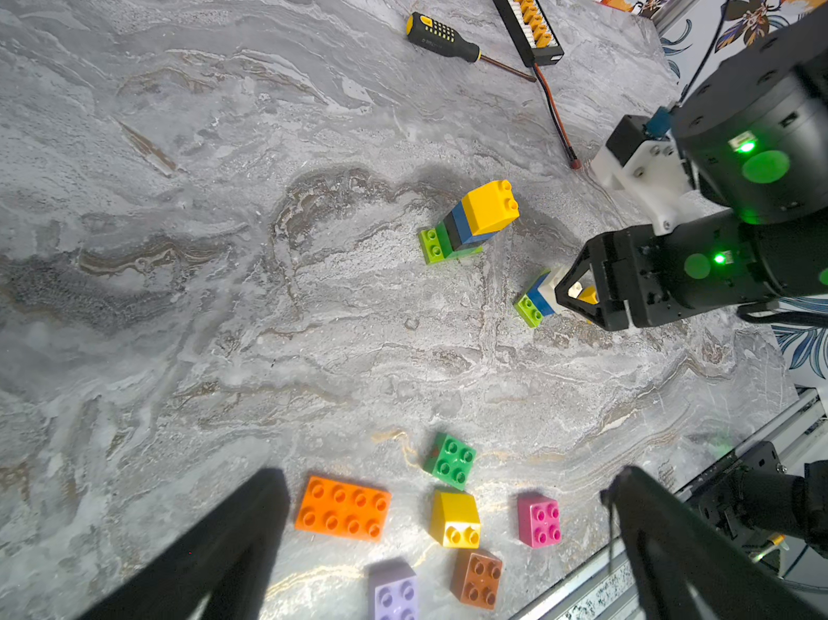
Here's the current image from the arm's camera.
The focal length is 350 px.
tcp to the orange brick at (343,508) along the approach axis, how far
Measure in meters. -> Estimated 0.100 meters.
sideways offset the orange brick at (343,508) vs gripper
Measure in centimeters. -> Around 7.9 centimeters left.
